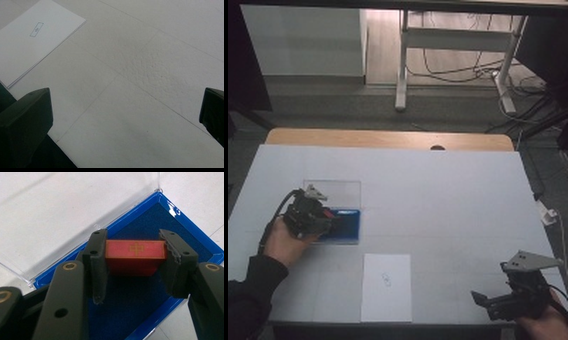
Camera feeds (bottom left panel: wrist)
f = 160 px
(1) Which object lies further away from the lens, the point at (55,212) or the point at (114,226)?
Solution: the point at (55,212)
(2) Looking at this photo, what's the depth of the blue case near (201,245)?
Solution: 127 millimeters
(3) the point at (70,275) vs the point at (53,241), which is further away
Solution: the point at (53,241)
